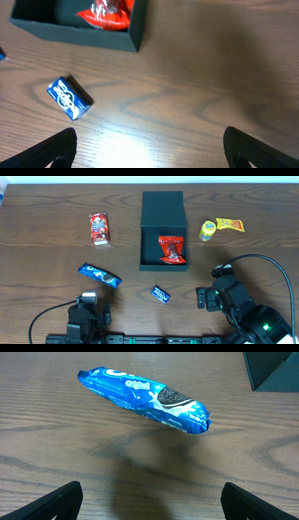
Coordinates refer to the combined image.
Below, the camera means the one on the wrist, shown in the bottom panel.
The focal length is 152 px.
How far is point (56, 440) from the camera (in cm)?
21.2
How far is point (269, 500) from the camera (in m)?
0.18
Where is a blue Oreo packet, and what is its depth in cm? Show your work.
Pixel: (145, 398)
Opposite edges: (79, 370), (211, 422)
Size in the image = √((211 - 79)² + (422 - 370)²) = 142 px
Actual size ≈ 18.4 cm
Depth = focal length · actual size / size in the image = 152 · 18.4 / 142 = 19.7 cm
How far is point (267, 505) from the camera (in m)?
0.06
